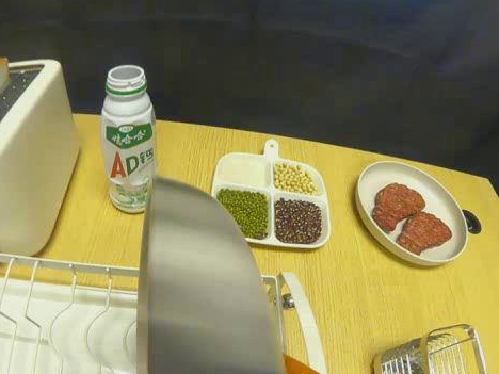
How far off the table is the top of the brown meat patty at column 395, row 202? 2.0cm
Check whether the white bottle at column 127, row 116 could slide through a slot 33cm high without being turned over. Yes
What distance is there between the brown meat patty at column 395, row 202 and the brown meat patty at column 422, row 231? 6.5cm
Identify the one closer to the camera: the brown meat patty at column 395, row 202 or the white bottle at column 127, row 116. The white bottle
